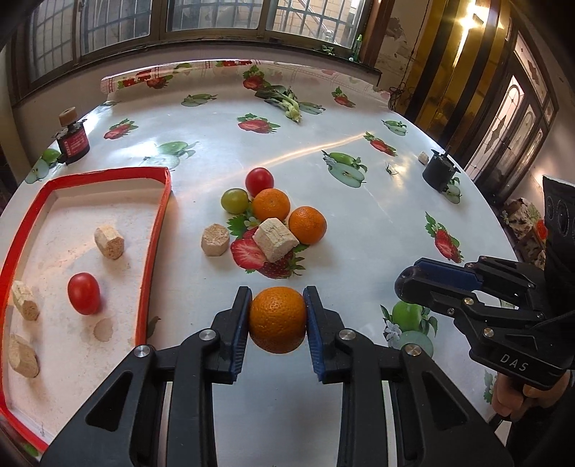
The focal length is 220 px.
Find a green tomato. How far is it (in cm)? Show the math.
Position in the image: (234, 200)
Edges: (220, 201), (248, 201)
Size in pixels = 248 - 220 = 28 px
Actual size ≈ 2.7 cm
Distance from the camera = focal length · actual size / size in pixels = 220 · 2.7 / 28 = 21.2 cm
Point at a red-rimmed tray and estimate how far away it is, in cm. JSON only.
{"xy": [146, 192], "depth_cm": 22.2}
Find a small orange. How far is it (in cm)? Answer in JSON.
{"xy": [278, 315], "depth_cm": 9.9}
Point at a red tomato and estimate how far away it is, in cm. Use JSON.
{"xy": [258, 179], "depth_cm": 22.7}
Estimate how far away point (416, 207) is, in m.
0.30
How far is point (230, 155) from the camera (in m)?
0.29
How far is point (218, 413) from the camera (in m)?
0.11
